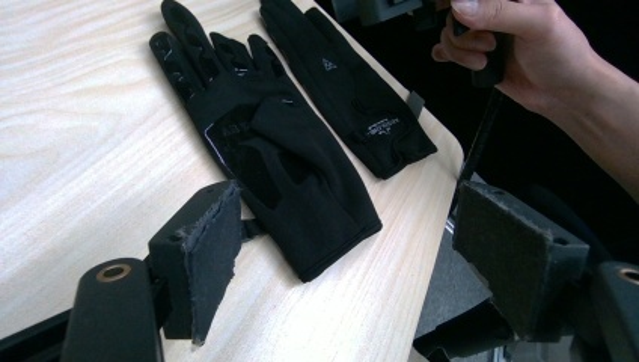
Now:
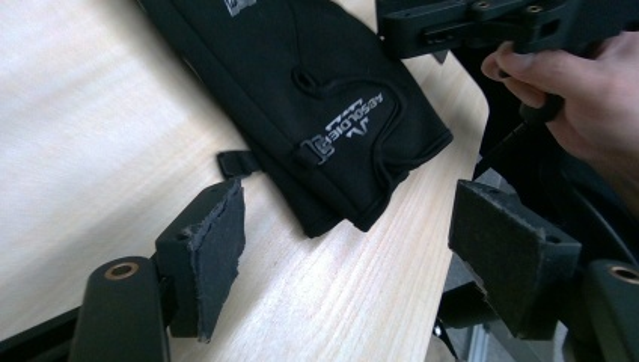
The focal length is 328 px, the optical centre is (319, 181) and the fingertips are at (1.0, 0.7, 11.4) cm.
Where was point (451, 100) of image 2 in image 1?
[435, 135]
